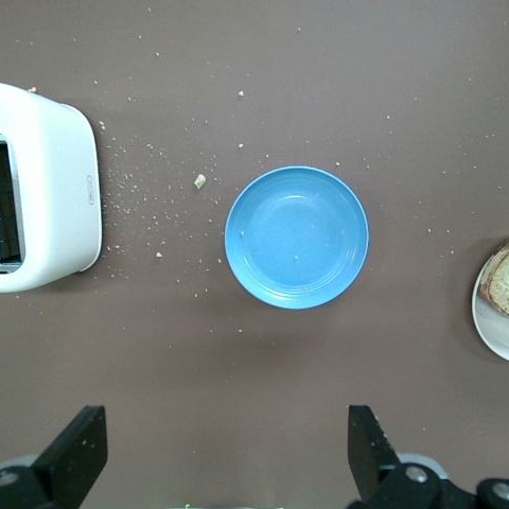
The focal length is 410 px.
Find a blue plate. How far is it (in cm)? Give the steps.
Position in the image: (297, 230)
Endpoints: (246, 288), (347, 187)
Apparent size = √((347 - 246)² + (288 - 187)²) = 143 px
Physical size ≈ 19.7 cm
Distance from the camera = focal length · physical size / apparent size = 410 · 19.7 / 143 = 56.5 cm
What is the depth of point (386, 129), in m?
0.563
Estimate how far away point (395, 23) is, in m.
0.540
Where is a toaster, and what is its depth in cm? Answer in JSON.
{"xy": [29, 145], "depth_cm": 42.2}
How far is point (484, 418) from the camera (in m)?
0.629
